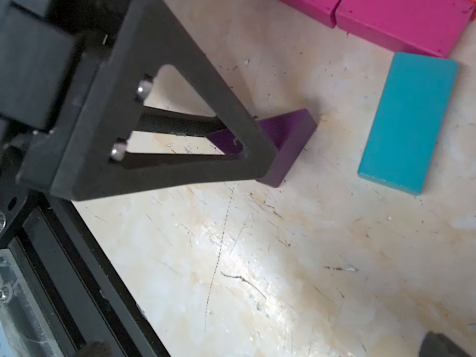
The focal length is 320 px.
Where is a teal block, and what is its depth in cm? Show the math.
Location: (420, 76)
Endpoints: (388, 185), (427, 57)
Size in pixels = √((427 − 388)² + (185 − 57)²) = 134 px
Real size ≈ 6.1 cm
Depth = focal length × real size ÷ size in pixels = 320 × 6.1 ÷ 134 = 14.6 cm
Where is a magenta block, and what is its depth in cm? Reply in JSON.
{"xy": [398, 13], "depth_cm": 16.3}
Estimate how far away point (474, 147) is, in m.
0.16
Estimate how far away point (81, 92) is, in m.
0.09
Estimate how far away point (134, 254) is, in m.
0.21
